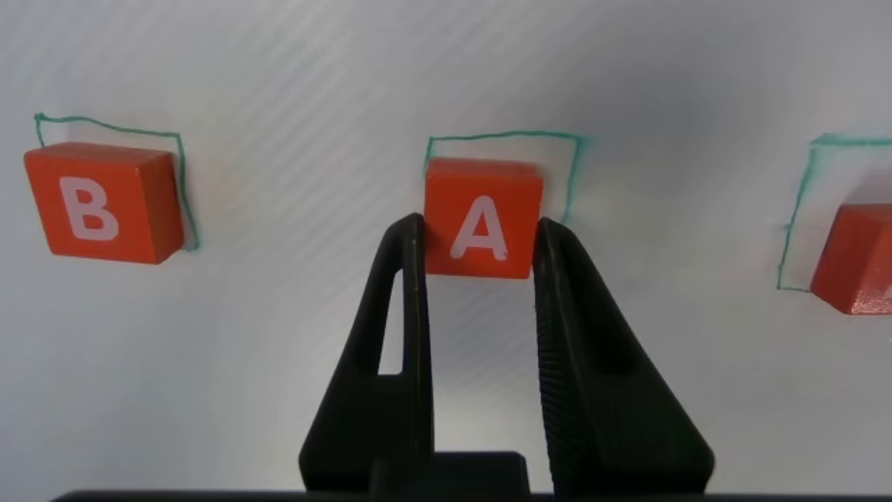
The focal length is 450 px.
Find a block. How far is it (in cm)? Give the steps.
Position in the image: (103, 187)
Opposite edges: (99, 258), (109, 147)
Size in pixels = sqrt((109 - 99)^2 + (258 - 147)^2) = 111 px
Actual size: about 3.1 cm
Depth = focal length * actual size / size in pixels = 450 * 3.1 / 111 = 12.6 cm
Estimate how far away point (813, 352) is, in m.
0.153
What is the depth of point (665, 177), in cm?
12.8
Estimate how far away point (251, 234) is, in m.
0.137
